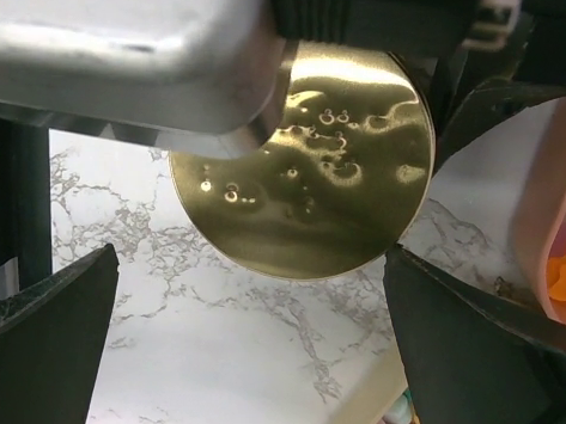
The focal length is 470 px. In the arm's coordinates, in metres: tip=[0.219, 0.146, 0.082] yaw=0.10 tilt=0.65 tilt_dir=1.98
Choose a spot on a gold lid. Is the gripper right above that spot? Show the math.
Gold lid: at (311, 206)
Going straight down, the gripper lands at: (253, 258)
Gap right in the picture: about 0.019 m
Gap up in the picture: about 0.019 m
Picture right, in the arm's axes = (cos(yaw), sin(yaw)) = (cos(0.10), sin(0.10)) = (0.995, 0.100)
Picture up, in the arm's axes = (-sin(yaw), cos(yaw)) = (-0.100, 0.995)
Move = gap right * picture right + gap up * picture up = 0.019 * (0.995, 0.100) + 0.019 * (-0.100, 0.995) = (0.017, 0.021) m
Goal = tip + move = (0.219, 0.146) + (0.017, 0.021) = (0.236, 0.167) m
Length of the move = sqrt(0.017^2 + 0.021^2) = 0.027 m
Lined up (within 0.02 m)? 0.027 >= 0.02, so no
